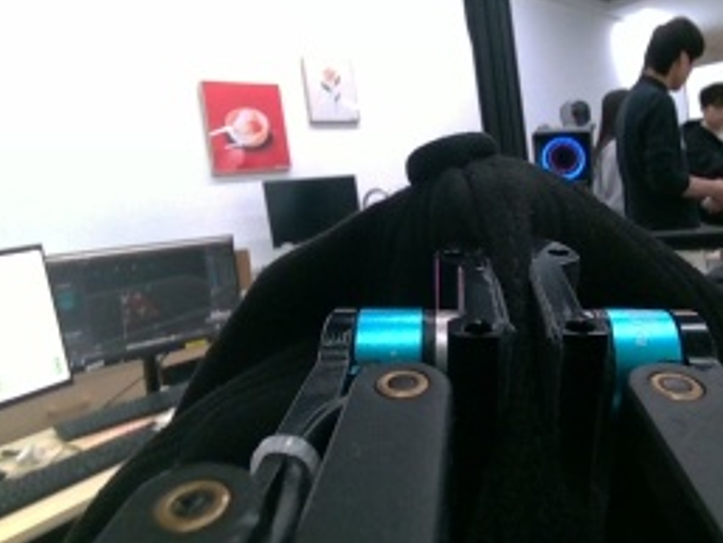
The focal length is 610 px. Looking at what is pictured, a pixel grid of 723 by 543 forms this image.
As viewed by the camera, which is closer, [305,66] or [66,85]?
[66,85]

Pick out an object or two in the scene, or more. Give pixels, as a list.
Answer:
- cap (479, 206)

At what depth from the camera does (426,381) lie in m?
0.074

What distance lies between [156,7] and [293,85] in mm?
802

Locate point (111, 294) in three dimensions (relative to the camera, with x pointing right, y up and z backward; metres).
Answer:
(-0.694, -0.062, -1.822)

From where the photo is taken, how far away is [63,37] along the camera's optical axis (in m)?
2.833

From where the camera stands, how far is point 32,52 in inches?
108.62

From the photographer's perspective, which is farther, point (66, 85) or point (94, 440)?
point (66, 85)

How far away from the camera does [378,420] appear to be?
67 mm

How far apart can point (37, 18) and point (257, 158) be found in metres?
1.136

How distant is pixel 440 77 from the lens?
169.42 inches

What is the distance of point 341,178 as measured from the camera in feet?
12.021

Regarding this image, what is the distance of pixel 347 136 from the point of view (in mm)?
3789

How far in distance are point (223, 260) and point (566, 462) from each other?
203.2 centimetres

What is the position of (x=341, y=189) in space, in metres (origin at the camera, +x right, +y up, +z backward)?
(-0.104, 0.484, -3.661)

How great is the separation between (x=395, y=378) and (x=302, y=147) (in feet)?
11.826

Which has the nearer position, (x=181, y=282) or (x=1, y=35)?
(x=181, y=282)

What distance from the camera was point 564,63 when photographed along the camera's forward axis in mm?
5080
